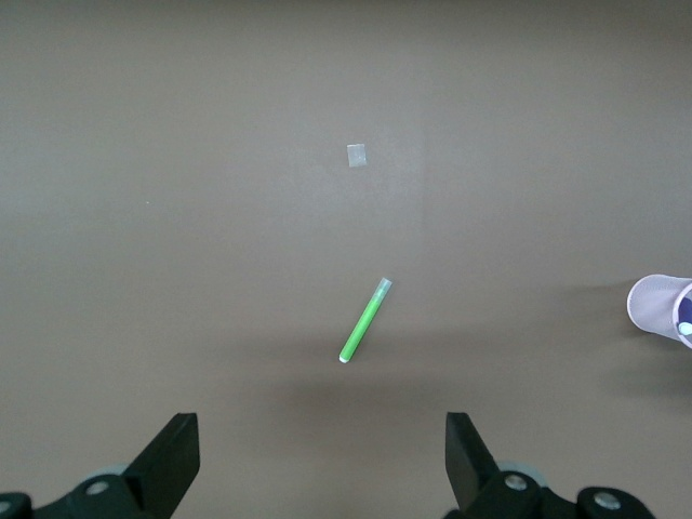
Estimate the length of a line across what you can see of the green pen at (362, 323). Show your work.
Physical size: about 13.2 cm
Edge pixels: (341, 362), (388, 279)
Apparent size = sqrt((388 - 341)^2 + (362 - 279)^2) = 95 px
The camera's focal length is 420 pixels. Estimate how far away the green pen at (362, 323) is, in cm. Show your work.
Distance from the camera = focal length * physical size / apparent size = 420 * 13.2 / 95 = 58.4 cm
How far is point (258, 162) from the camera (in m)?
0.579
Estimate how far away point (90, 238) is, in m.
0.594
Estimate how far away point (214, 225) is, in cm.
58.7
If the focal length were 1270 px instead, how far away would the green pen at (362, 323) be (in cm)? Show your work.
Distance from the camera = focal length * physical size / apparent size = 1270 * 13.2 / 95 = 176.5 cm
